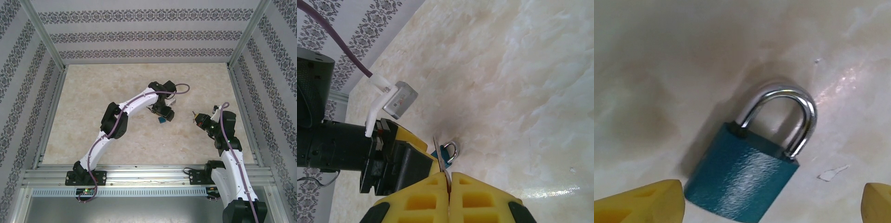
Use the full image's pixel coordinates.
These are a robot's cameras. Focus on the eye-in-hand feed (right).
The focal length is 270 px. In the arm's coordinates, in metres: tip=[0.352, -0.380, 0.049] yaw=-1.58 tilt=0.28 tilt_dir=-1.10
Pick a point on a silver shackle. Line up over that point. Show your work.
Silver shackle: pixel (789, 110)
Going straight down, the gripper lands at: (764, 171)
Offset right in the picture ≈ 0.015 m
Offset up in the picture ≈ 0.019 m
Picture right, in the arm's axes = (cos(yaw), sin(yaw)) = (cos(-1.58), sin(-1.58)) = (-0.009, -1.000)
Picture up, in the arm's axes = (-sin(yaw), cos(yaw)) = (1.000, -0.009)
Move = offset right * picture right + offset up * picture up = 0.015 * (-0.009, -1.000) + 0.019 * (1.000, -0.009) = (0.019, -0.015) m
Goal = tip + move = (0.352, -0.380) + (0.019, -0.015) = (0.371, -0.395) m
Length of the move = sqrt(0.019^2 + (-0.015)^2) = 0.024 m
Lined up before moving (within 0.02 m)? 0.024 >= 0.02, so no
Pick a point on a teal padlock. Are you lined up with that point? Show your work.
Teal padlock: pixel (740, 173)
Going straight down, the gripper lands at: (764, 171)
Offset right in the picture ≈ -0.010 m
Offset up in the picture ≈ 0.001 m
Picture right, in the arm's axes = (cos(yaw), sin(yaw)) = (cos(-1.58), sin(-1.58)) = (-0.009, -1.000)
Picture up, in the arm's axes = (-sin(yaw), cos(yaw)) = (1.000, -0.009)
Move = offset right * picture right + offset up * picture up = -0.010 * (-0.009, -1.000) + 0.001 * (1.000, -0.009) = (0.001, 0.010) m
Goal = tip + move = (0.352, -0.380) + (0.001, 0.010) = (0.353, -0.370) m
Length of the move = sqrt(0.001^2 + 0.010^2) = 0.010 m
Lined up (within 0.02 m)? 0.010 < 0.02, so yes
